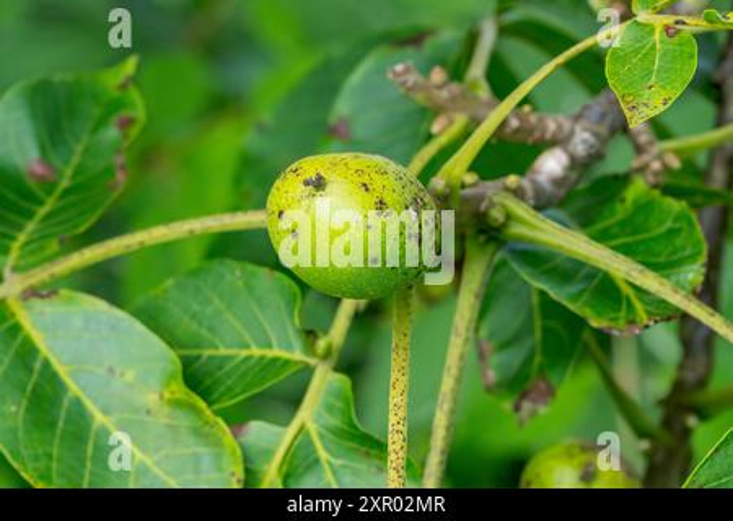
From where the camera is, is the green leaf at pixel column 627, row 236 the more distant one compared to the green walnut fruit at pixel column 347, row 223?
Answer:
Yes
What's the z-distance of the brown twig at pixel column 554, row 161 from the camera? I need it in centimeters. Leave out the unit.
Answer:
60.9
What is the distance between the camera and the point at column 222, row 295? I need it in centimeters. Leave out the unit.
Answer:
59.6
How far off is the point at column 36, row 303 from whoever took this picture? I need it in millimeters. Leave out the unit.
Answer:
586
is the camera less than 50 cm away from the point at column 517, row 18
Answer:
No
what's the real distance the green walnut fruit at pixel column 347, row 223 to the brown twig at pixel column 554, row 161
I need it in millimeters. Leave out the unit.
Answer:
138
